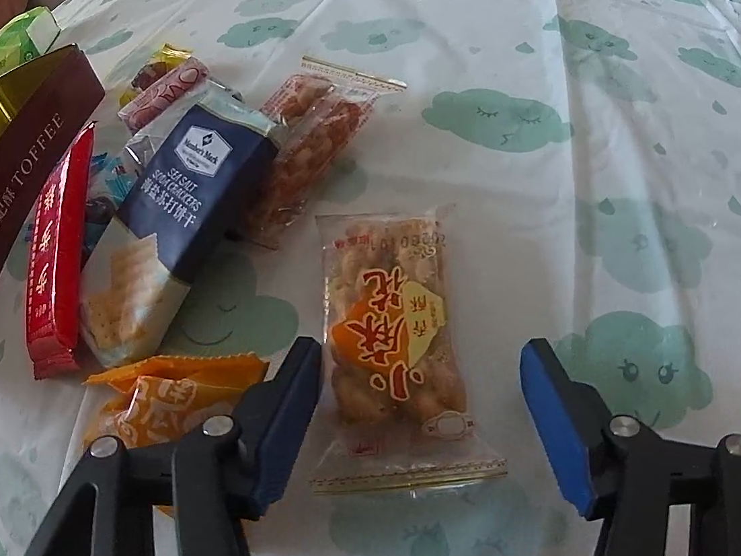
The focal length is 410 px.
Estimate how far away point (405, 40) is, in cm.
23.9
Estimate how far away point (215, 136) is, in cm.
14.1
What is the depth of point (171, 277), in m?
0.124
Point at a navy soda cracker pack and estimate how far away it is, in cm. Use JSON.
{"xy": [212, 161], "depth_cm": 13.7}
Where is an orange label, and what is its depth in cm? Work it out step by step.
Position in the image: (392, 326)
Edges: (369, 369), (416, 283)
Size in the image = √((416 - 369)² + (369 - 283)²) = 98 px
Actual size ≈ 3.0 cm
Distance = focal length × actual size / size in the image = 410 × 3.0 / 98 = 12.6 cm
